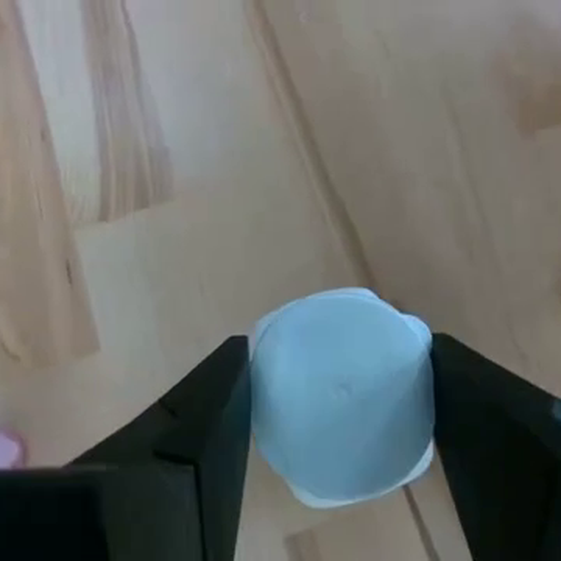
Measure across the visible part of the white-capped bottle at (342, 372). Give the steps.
Actual span ≈ 4.1 cm
Edge pixels: (342, 289), (342, 505)
Span in pixels = 505 - 289 = 216 px
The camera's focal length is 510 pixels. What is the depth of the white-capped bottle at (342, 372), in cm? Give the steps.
Depth = focal length × actual span / span in pixels = 510 × 4.1 / 216 = 9.7 cm
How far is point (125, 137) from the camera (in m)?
0.205
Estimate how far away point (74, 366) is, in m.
0.183
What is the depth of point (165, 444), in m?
0.062
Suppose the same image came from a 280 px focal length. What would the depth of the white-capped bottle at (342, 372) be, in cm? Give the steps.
Depth = focal length × actual span / span in pixels = 280 × 4.1 / 216 = 5.3 cm
